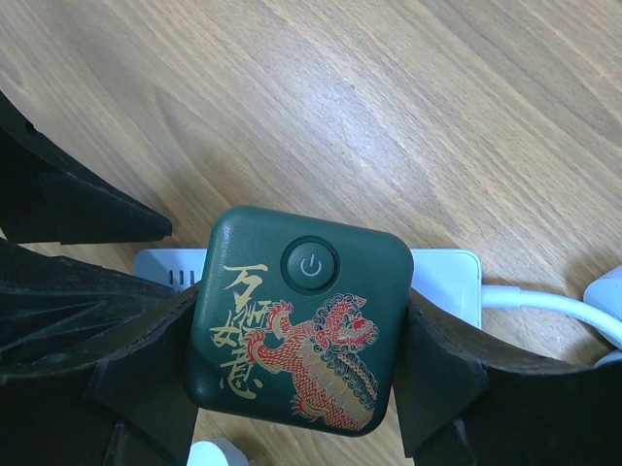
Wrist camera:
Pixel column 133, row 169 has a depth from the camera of 0.24 metres.
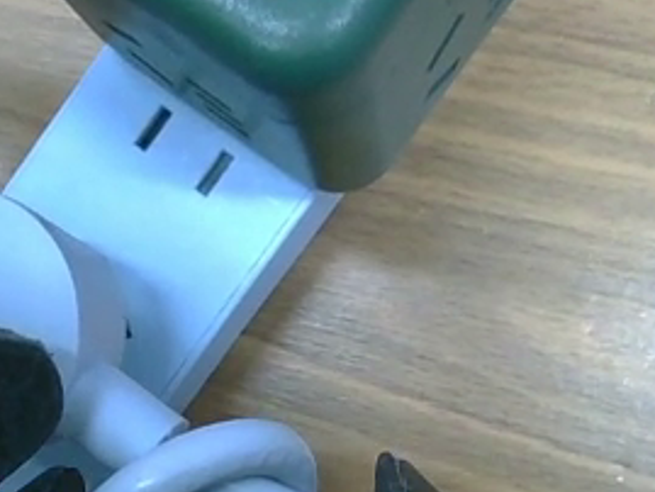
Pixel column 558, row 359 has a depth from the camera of 0.18 metres.
